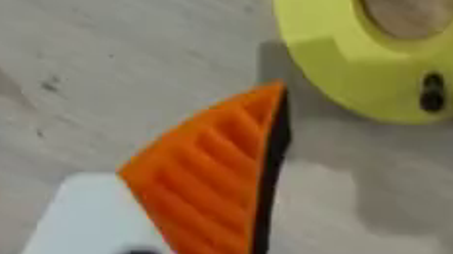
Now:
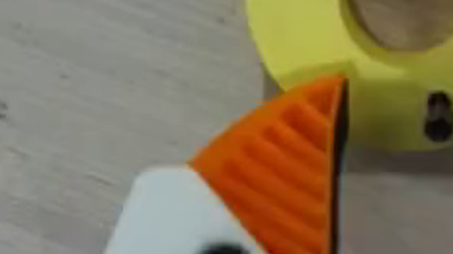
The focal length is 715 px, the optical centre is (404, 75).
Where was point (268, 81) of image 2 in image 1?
[290, 63]
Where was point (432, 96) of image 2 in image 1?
[427, 77]
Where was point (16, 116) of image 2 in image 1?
[67, 88]
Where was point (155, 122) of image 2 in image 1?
[188, 97]
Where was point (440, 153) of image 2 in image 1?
[434, 131]
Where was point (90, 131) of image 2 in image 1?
[131, 105]
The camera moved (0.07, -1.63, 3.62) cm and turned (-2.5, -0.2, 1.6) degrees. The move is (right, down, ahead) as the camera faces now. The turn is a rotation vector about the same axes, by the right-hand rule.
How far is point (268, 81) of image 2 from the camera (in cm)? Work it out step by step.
In image 1: (290, 63)
Lens distortion: small
With the camera's turn undone = (290, 63) rotated by (2.5, 0.2, -1.6) degrees = (292, 35)
Disparity in y = 35 - 81 = -46 px
Pixels from centre = 35 - 75 = -40 px
Depth = (focal length * move down - pixels from centre * move ahead) / disparity = (715 * (-1.63) - (-40) * 3.62) / (-46) = (-1165.45 - (-144.8)) / (-46) = -1020.65 / (-46) = 22.2 cm
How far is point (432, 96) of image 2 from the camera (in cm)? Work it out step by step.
In image 1: (427, 77)
Lens distortion: small
With the camera's turn undone = (427, 77) rotated by (2.5, 0.2, -1.6) degrees = (429, 45)
Disparity in y = 45 - 96 = -51 px
Pixels from centre = 45 - 75 = -30 px
Depth = (focal length * move down - pixels from centre * move ahead) / disparity = (715 * (-1.63) - (-30) * 3.62) / (-51) = (-1165.45 - (-108.6)) / (-51) = -1056.85 / (-51) = 20.7 cm
